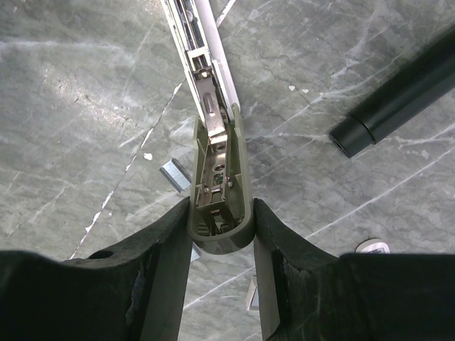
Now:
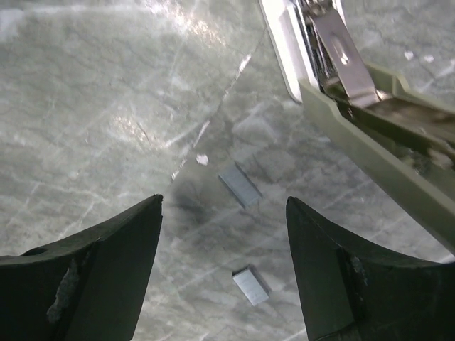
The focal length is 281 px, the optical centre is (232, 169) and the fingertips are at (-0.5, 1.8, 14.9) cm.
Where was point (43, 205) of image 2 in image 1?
[23, 189]
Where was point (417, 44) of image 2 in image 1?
[297, 81]
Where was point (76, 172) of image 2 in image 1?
[50, 164]
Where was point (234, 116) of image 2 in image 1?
[170, 125]
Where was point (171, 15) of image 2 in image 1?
[123, 53]
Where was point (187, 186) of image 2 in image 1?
[137, 176]
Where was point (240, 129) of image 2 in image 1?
[175, 135]
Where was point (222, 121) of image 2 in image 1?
[162, 129]
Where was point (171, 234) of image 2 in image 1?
[126, 210]
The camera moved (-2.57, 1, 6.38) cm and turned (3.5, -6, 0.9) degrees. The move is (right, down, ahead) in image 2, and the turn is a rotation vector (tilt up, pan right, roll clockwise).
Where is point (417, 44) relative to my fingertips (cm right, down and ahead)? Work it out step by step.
In image 1: (297, 81)
Lens distortion: small
With the camera's turn undone = (297, 81) rotated by (-3.5, 6, -0.9) degrees = (326, 96)
Disparity in x = 326 - 417 = -91 px
Pixels from centre = 326 - 232 = 94 px
Depth = (focal length * move right - pixels from centre * move ahead) / disparity = (281 * (-2.57) - 94 * 6.38) / (-91) = (-722.17 - 599.72) / (-91) = -1321.89 / (-91) = 14.5 cm
Right of the camera: about 9.7 cm
Down from the camera: about -6.5 cm
Offset = (right, down, depth) - fingertips = (9.7, -6.5, 14.5) - (-0.5, 1.8, 14.9) = (10.2, -8.3, -0.4) cm
Is that point where the fingertips would close? no
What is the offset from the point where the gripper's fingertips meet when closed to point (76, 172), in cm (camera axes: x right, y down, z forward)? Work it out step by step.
In image 1: (50, 164)
Lens distortion: small, but the point shifts too little to triangulate reliably
Depth: about 16.4 cm
Right of the camera = (x - centre x) * depth / focal length = (76 - 232) * 16.4 / 281 = -9.1 cm
Down from the camera = (y - centre y) * depth / focal length = (172 - 169) * 16.4 / 281 = 0.2 cm
Offset = (right, down, depth) - fingertips = (-9.1, 0.2, 16.4) - (-0.5, 1.8, 14.9) = (-8.6, -1.6, 1.5) cm
Is that point where the fingertips would close? no
